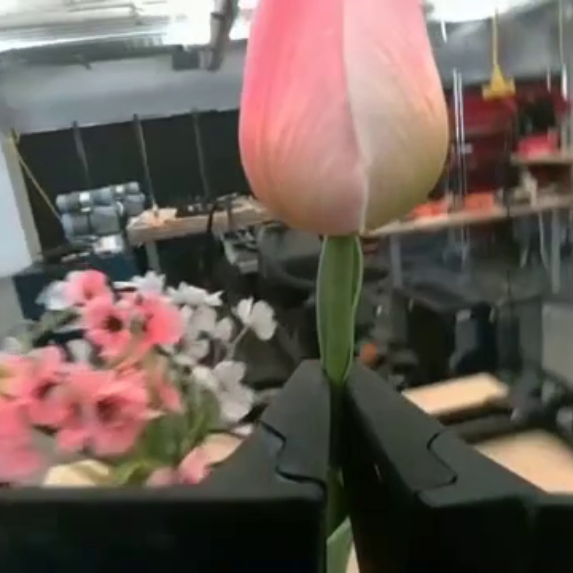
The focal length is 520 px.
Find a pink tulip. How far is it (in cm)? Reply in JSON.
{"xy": [344, 121], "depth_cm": 8.1}
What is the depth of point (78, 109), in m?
4.392
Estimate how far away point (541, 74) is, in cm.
440.0
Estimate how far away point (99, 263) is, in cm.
243.8
